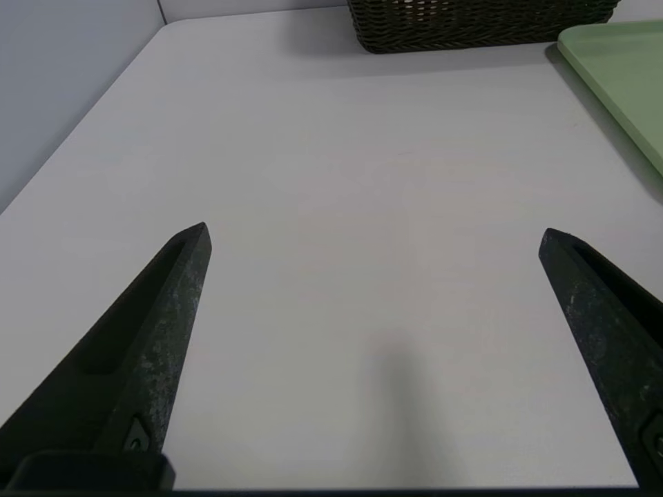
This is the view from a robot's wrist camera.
Is the separation between the spot at (x=577, y=439) and the camera under 30cm? Answer yes or no.
yes

Tell me how far into the scene the spot at (x=585, y=73) sits, measured from the camera. Give it in centimetres.
About 34.0cm.

What's the range from the camera to the spot at (x=543, y=143) (centimetres)?
It's about 29.8cm away.

Which lies at a shorter distance from the camera: the spot at (x=397, y=382) or the spot at (x=386, y=168)?
Closer: the spot at (x=397, y=382)

distance from camera to the spot at (x=589, y=160) (centimetres)?
About 28.0cm from the camera.

